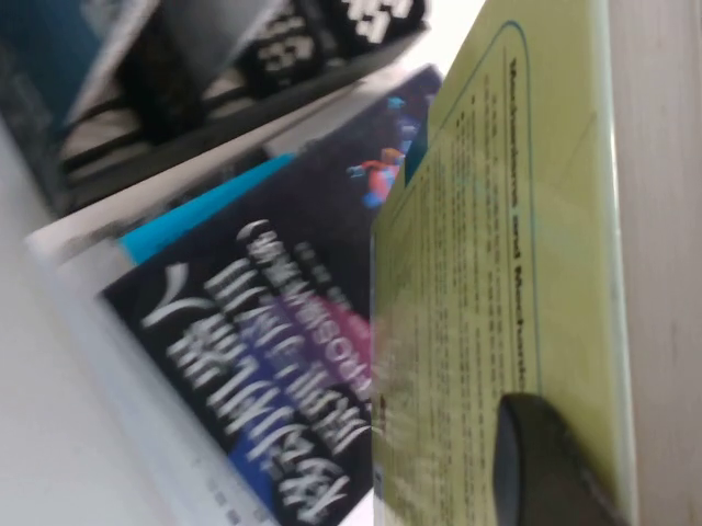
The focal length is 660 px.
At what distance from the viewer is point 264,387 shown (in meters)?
0.35

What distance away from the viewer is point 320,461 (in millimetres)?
355

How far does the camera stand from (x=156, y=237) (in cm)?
36.3

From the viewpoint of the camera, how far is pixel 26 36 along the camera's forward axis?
1.078 ft

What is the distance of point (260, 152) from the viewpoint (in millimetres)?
416

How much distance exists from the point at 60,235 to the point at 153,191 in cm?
5.6

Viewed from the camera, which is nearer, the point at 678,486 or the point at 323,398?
the point at 678,486

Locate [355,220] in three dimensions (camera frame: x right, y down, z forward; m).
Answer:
(0.005, -0.030, 0.391)

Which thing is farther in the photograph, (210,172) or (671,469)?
(210,172)

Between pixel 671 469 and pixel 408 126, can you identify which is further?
pixel 408 126

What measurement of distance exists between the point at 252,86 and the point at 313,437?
21.5cm

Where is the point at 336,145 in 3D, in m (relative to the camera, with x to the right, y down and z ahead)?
(-0.006, -0.076, 0.397)

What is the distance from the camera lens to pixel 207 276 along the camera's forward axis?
0.35 metres

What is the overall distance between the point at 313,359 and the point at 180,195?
0.13 metres

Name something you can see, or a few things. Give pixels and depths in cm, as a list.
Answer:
- black book (273, 362): 35.4 cm

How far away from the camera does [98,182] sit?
364 millimetres

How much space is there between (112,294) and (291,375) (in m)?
0.10

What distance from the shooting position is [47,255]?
37.0 cm
